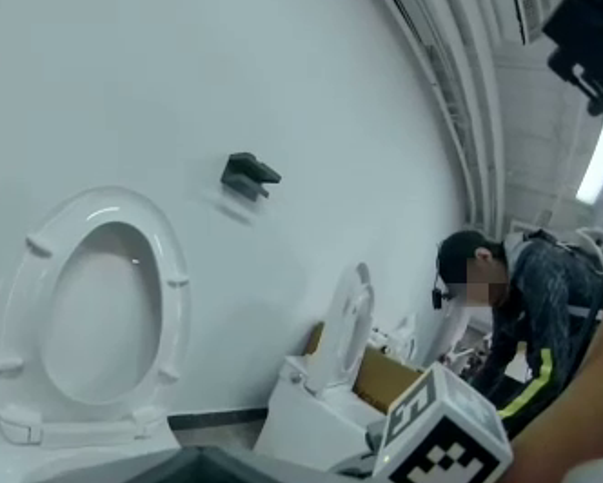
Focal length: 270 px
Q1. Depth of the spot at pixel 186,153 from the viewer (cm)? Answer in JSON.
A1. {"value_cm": 79.7}

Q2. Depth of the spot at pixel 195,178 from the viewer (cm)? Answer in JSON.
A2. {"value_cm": 83.2}

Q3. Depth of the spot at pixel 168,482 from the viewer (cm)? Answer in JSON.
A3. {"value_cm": 5.7}

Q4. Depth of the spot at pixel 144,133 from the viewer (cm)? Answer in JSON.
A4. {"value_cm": 68.9}

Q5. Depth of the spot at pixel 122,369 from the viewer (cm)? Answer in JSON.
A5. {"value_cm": 39.6}

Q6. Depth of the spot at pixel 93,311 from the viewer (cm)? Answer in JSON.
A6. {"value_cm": 37.4}

